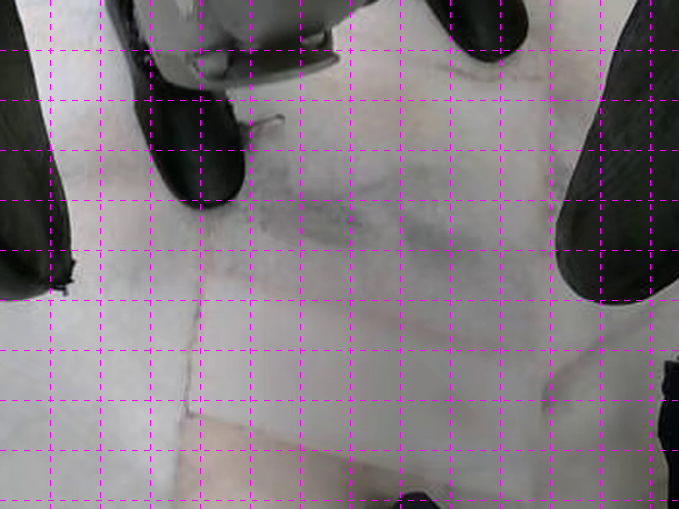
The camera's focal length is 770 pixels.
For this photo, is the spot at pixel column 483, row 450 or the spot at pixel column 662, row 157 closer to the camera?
The spot at pixel column 662, row 157
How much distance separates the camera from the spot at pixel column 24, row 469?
Around 54.3 cm
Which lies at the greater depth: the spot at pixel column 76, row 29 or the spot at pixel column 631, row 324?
The spot at pixel column 631, row 324
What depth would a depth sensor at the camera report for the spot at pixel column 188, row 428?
Around 56.8 cm
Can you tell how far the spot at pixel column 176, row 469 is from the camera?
Around 56.5 cm
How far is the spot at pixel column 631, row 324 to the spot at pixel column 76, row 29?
Around 50.2 cm
